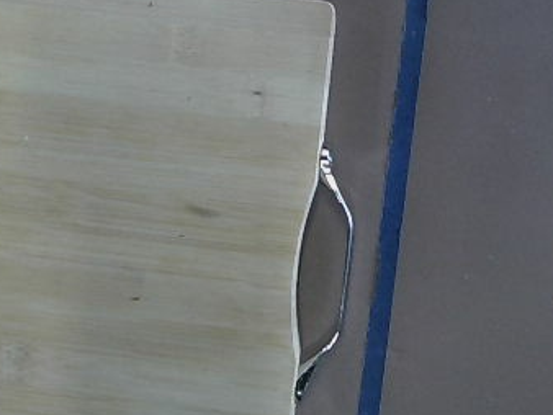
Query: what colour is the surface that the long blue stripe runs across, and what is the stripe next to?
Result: the stripe runs across a greyish-brown surface, next to the metal handle.
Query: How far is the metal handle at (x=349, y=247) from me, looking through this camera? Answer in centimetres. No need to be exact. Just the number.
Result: 36
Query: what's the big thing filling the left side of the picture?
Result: it's a flat, light wooden board.
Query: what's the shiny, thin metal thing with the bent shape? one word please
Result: handle
